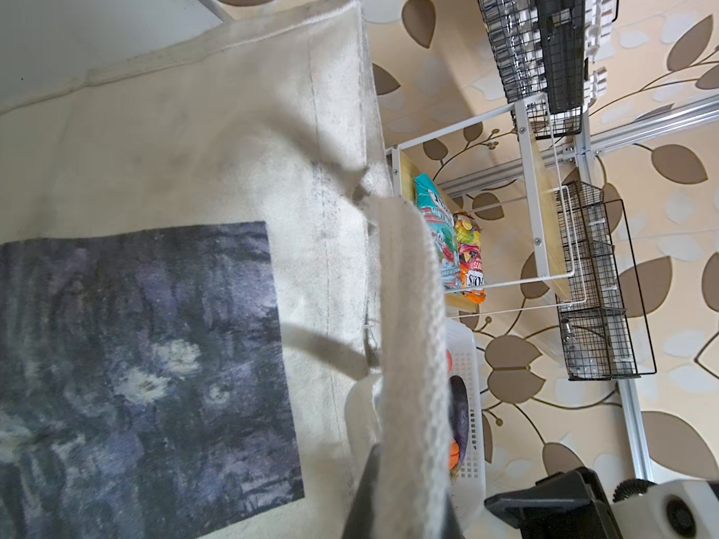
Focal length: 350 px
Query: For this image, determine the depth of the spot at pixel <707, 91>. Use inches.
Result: around 23.8 in
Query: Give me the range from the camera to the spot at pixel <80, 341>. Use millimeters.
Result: around 172 mm
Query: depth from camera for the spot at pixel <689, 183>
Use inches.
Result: around 25.2 in
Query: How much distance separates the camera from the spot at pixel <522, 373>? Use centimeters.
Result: around 78.4 cm
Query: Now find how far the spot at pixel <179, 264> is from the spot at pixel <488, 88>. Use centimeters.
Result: around 64.0 cm
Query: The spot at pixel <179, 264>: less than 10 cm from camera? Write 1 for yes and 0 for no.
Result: 0
